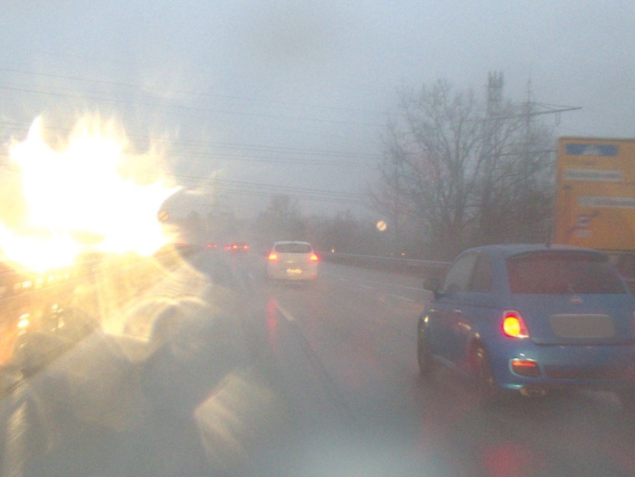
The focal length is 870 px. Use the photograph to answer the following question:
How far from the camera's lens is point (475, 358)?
6913 mm

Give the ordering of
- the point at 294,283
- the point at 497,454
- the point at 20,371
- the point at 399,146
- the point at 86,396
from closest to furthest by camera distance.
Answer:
the point at 497,454, the point at 86,396, the point at 20,371, the point at 294,283, the point at 399,146

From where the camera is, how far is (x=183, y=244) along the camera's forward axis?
53.1m

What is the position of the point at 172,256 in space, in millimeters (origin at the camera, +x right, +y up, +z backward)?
(-8954, -1062, -52960)

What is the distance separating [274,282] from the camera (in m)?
27.4

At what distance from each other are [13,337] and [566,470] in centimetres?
883

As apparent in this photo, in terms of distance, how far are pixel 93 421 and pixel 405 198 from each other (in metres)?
48.3

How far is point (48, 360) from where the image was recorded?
10596 mm

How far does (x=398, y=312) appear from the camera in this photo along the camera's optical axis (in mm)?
54417

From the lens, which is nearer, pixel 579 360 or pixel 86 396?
pixel 579 360

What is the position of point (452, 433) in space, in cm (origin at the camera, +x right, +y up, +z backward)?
(109, -150, -711)

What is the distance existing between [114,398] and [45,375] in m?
1.68

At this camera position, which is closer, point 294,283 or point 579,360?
point 579,360

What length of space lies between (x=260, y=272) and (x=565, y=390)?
20767mm

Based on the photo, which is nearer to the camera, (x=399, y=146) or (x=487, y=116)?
(x=487, y=116)

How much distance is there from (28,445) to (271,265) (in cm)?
2105

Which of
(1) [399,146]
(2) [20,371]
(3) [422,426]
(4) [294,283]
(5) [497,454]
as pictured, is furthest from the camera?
(1) [399,146]

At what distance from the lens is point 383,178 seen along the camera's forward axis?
2153 inches

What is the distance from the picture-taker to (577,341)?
22.6ft

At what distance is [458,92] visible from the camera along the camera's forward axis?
27.1m

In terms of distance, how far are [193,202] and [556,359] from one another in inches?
1866

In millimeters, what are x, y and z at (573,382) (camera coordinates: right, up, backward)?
(1941, -1046, -6772)

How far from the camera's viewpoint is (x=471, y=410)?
683cm
